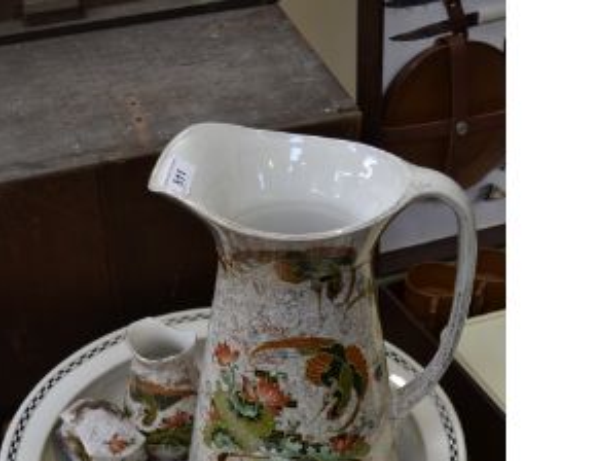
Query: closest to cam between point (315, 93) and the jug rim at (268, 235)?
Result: The closer one is the jug rim at (268, 235).
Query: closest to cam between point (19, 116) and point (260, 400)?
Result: The closer one is point (260, 400).
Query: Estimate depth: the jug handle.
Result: Maybe 1.3 m.
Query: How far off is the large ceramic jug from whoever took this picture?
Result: 1.3 m or so.
